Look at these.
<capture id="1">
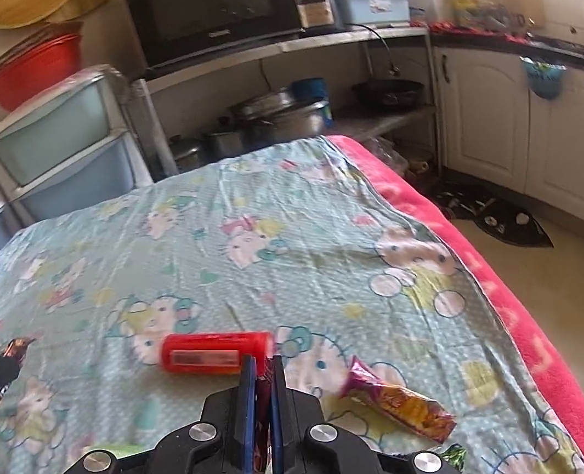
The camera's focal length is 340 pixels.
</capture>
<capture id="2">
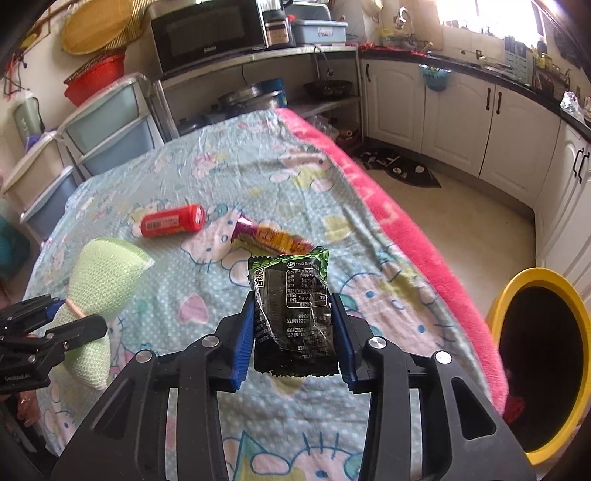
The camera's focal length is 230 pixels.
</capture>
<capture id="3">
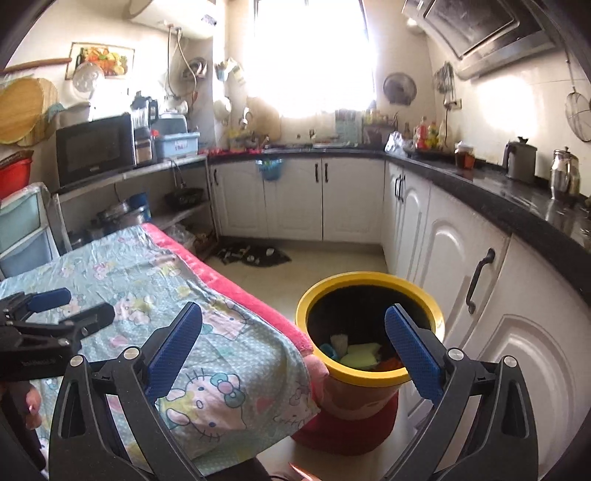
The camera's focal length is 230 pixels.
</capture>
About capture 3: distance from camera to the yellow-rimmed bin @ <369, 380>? Approximately 246 millimeters.
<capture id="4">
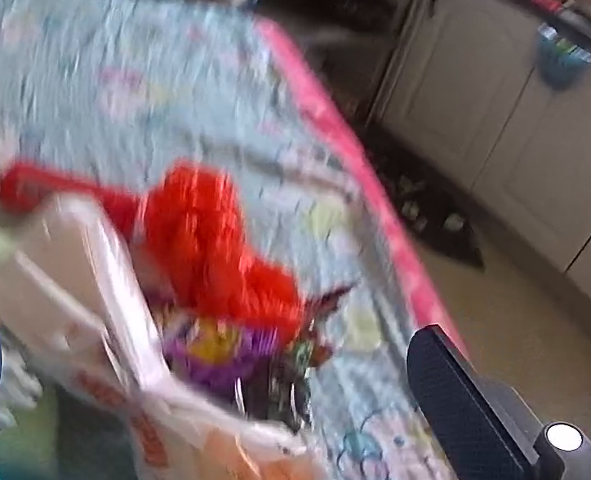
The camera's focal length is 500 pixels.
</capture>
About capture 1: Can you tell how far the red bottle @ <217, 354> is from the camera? 234 millimeters from the camera.
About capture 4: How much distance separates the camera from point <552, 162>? The depth is 1324 millimeters.
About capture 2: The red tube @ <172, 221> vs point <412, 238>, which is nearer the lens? Point <412, 238> sits closer.
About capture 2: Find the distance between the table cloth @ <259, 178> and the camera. I'd say 310 millimeters.
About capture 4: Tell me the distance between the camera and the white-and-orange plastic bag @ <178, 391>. It's about 187 millimeters away.
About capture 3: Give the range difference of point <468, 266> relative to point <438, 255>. My estimate is -160 millimeters.
